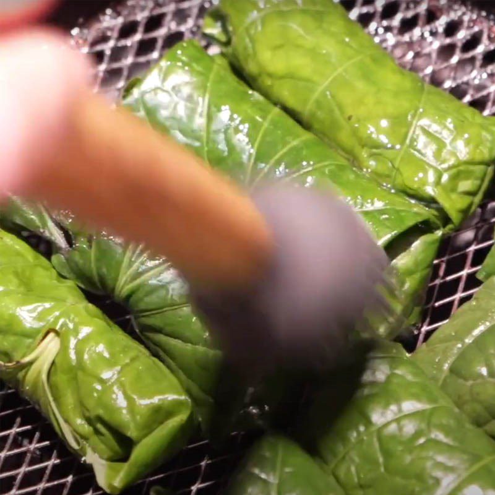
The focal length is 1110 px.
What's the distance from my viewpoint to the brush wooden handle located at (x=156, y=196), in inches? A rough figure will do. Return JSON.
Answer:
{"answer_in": 8}
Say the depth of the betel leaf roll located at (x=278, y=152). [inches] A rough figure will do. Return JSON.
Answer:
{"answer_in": 11}
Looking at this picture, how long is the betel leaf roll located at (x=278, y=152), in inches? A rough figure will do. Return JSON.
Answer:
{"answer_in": 3}
